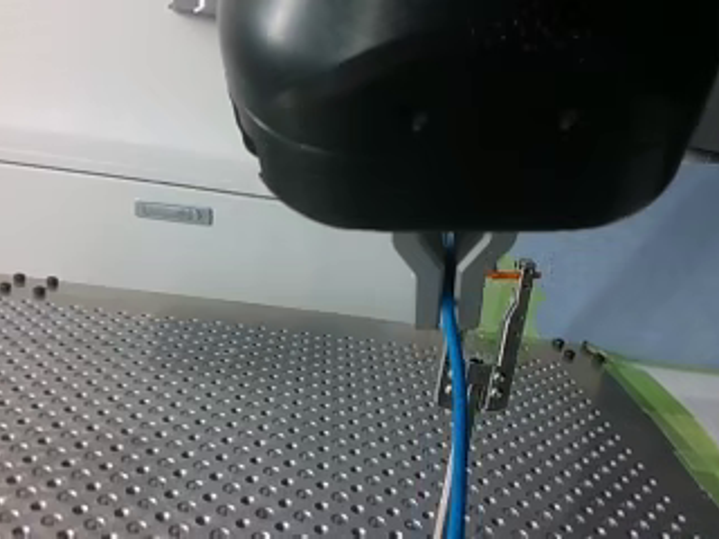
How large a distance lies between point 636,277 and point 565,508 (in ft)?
2.043

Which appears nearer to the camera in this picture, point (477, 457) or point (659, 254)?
point (477, 457)

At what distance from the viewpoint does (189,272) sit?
113.1 centimetres

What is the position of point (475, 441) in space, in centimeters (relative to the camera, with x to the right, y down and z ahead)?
(8.1, 12.0, 47.1)

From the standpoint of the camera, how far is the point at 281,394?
49.9cm

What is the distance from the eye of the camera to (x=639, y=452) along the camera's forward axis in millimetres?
485

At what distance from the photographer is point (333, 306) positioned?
1.149 metres

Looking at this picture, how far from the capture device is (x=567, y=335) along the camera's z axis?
0.881m

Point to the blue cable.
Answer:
(457,405)

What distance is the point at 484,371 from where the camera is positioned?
27.3cm

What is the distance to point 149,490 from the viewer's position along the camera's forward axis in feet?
1.203

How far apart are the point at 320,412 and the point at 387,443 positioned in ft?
0.187

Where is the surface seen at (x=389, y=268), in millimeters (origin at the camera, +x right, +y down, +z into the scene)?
(51, -2, 1135)

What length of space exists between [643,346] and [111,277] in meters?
0.816

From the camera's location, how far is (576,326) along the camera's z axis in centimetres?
89.3

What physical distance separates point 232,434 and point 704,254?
0.797m

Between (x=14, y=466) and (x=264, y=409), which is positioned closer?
(x=14, y=466)

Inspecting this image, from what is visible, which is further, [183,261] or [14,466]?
[183,261]
